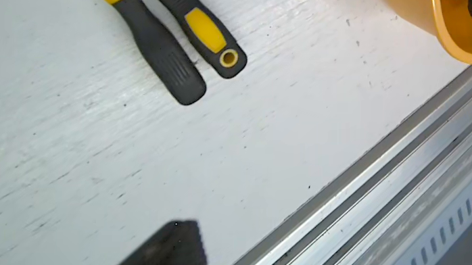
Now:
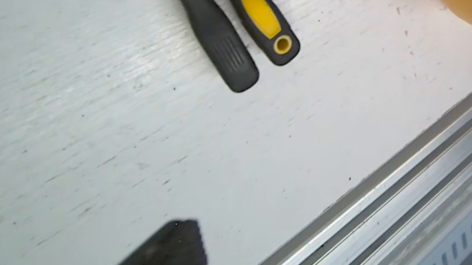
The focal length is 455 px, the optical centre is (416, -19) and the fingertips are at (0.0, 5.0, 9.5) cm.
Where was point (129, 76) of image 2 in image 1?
[79, 95]
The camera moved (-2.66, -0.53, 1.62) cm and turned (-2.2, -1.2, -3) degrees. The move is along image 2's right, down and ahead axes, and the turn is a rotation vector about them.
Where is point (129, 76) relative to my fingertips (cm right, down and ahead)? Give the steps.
Match in image 1: (79, 95)
Lens distortion: small
With the camera's turn undone = (79, 95) rotated by (2.2, 1.2, 3) degrees = (91, 58)
Parallax in x = 91 - 129 = -38 px
Pixels from centre = 91 - 416 = -325 px
Depth = (focal length × move right - pixels from centre × move ahead) / parallax = (455 × (-2.66) - (-325) × 1.62) / (-38) = (-1210.3 - (-526.5)) / (-38) = -683.8 / (-38) = 18.0 cm
Right of the camera ≈ -11.3 cm
Down from the camera ≈ 3.5 cm
Offset = (right, down, depth) - fingertips = (-11.3, 3.5, 18.0) - (0.0, 5.0, 9.5) = (-11.3, -1.5, 8.5) cm
If I closed now, would that point be between the fingertips? no
